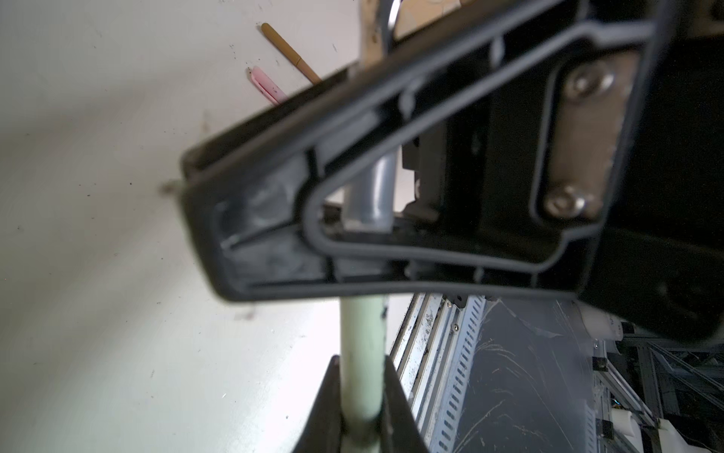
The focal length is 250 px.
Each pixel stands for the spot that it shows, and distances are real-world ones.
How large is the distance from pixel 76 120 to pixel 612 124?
0.332 metres

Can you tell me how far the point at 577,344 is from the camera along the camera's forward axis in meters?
0.562

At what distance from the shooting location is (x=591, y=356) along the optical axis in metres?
0.585

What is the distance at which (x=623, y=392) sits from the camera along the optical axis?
59.0 centimetres

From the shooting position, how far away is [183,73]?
0.878 ft

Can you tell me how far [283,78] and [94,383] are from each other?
13.24 inches

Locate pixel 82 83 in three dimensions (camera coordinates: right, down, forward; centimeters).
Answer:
(-24.2, -11.5, 21.9)

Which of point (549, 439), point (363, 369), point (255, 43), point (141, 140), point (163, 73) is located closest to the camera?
point (363, 369)

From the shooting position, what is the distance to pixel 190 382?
0.202 meters

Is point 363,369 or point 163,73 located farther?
point 163,73

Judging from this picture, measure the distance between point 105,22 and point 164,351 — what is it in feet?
0.956

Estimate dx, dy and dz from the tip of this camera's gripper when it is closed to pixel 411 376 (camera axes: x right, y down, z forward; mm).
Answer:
(63, 125, 220)

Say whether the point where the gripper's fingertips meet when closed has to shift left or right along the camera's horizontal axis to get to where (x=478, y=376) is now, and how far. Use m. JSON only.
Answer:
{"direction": "right", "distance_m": 0.172}

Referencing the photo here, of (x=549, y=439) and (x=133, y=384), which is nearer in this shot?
(x=133, y=384)

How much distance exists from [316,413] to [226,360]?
0.644ft

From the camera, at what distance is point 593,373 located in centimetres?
56.4

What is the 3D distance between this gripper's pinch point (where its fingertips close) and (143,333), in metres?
0.199

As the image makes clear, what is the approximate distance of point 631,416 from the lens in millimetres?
578

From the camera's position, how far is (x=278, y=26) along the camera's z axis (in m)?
0.357

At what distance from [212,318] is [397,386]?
8.13 inches

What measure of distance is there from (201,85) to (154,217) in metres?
0.147

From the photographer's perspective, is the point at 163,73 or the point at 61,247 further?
the point at 163,73

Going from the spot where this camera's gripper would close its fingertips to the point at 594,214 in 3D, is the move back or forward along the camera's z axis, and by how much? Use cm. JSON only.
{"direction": "back", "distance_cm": 4.3}

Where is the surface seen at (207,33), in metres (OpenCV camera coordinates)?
(-0.180, -0.209, 0.295)

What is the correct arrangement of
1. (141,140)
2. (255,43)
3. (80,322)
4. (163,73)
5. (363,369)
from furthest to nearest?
(255,43) > (163,73) > (141,140) > (80,322) > (363,369)

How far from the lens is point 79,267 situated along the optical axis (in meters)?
0.187

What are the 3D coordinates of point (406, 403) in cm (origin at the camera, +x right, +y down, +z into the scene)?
(1.2, 4.6, 6.9)
